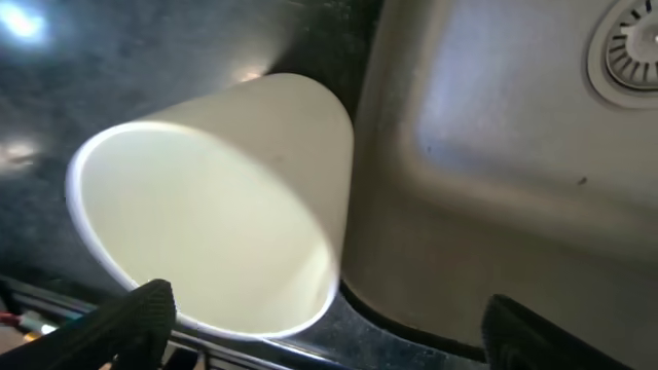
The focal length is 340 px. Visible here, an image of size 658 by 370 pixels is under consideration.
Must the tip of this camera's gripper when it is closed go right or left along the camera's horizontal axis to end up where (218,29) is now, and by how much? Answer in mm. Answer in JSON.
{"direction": "left", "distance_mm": 48}

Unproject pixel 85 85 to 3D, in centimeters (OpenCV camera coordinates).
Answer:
(-12.9, -5.5, 17.9)

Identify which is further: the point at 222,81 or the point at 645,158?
the point at 645,158

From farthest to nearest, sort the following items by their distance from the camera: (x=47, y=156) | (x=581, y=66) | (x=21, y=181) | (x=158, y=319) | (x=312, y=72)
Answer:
(x=21, y=181), (x=47, y=156), (x=581, y=66), (x=312, y=72), (x=158, y=319)

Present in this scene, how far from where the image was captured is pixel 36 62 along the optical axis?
177 mm

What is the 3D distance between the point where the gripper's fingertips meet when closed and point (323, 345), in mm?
199

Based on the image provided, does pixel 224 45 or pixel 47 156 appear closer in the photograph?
pixel 224 45

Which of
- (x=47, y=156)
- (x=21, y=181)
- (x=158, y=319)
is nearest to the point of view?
(x=158, y=319)

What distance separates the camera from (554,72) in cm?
19.5

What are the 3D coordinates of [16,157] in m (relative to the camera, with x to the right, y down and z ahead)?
(-0.207, -0.020, 0.223)

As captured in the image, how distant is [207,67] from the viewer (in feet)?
0.52

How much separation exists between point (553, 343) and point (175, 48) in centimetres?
17.7

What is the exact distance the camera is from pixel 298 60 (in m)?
0.15

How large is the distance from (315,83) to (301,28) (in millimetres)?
23

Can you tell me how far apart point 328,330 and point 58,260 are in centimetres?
23.9

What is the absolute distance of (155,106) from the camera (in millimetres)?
177

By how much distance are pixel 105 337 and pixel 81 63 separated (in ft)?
0.53

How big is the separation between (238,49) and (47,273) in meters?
0.30

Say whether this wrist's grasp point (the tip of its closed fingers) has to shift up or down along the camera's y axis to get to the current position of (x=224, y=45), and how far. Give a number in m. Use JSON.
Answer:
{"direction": "up", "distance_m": 0.099}

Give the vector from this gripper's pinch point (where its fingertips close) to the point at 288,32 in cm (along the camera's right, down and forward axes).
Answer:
(-1.7, -10.1, 4.5)

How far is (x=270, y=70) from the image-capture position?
0.15 meters

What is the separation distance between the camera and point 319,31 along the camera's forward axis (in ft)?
0.46

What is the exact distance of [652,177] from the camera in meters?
0.21

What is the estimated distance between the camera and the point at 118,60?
167 millimetres

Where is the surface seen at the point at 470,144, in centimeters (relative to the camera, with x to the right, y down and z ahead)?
(9.6, -2.9, 22.6)

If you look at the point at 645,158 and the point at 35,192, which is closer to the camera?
the point at 645,158

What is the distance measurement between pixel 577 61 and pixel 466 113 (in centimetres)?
6.4
